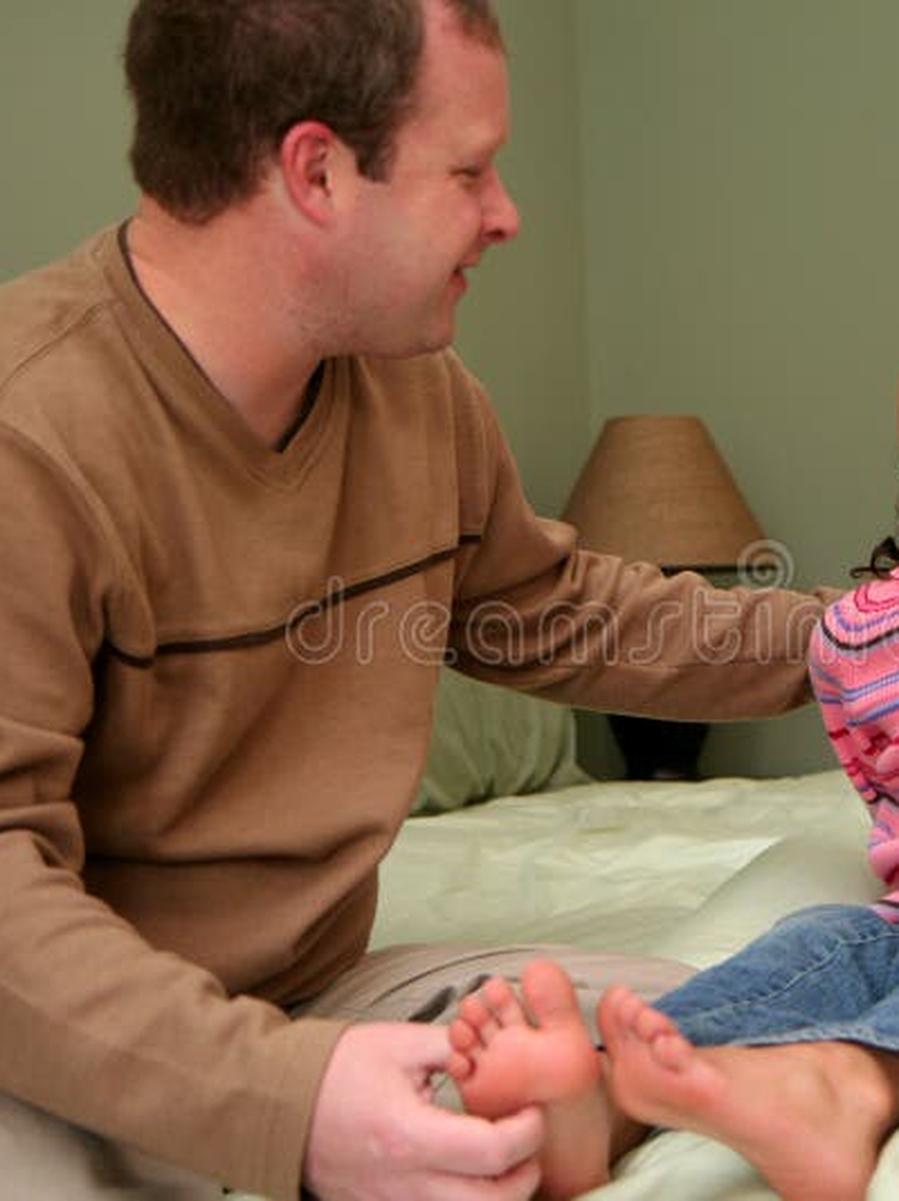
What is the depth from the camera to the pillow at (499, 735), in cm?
249.8
